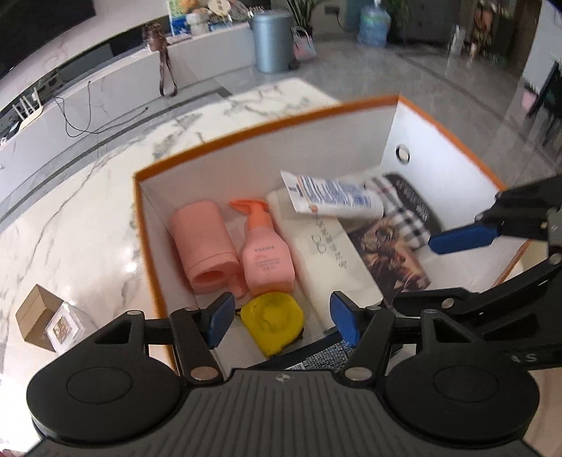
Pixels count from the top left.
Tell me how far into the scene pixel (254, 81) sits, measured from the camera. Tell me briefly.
Roughly 1374 millimeters from the viewpoint.
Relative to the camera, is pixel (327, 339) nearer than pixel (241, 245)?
Yes
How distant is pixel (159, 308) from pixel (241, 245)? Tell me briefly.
Roughly 140 millimeters in a straight line.
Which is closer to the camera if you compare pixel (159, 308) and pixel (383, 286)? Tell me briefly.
pixel (159, 308)
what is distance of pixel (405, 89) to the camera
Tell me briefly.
Depth: 1348 millimeters.
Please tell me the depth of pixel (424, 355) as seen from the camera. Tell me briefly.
Close to 59 millimeters.
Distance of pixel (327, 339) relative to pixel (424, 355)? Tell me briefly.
Around 166 millimeters, point to point.
